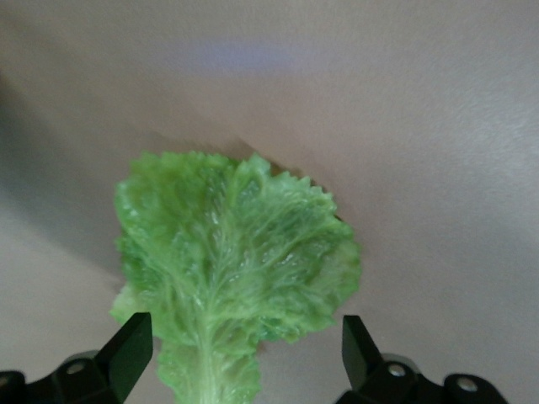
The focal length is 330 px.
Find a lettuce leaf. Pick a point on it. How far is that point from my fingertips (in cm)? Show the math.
Where the fingertips would meet: pixel (250, 321), depth ~ 16.4 cm
Lettuce leaf: pixel (240, 258), depth ~ 14.3 cm
Forward = object depth - fingertip depth = 14.3 - 16.4 = -2.1 cm
Right of the fingertips ~ -0.3 cm
Down from the fingertips ~ -3.6 cm
Distance = sqrt(forward**2 + right**2 + down**2) = sqrt((-2.1)**2 + (-0.3)**2 + (-3.6)**2) = 4.2 cm
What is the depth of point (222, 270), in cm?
14.4
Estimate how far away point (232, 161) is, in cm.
14.1
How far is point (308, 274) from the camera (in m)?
0.147
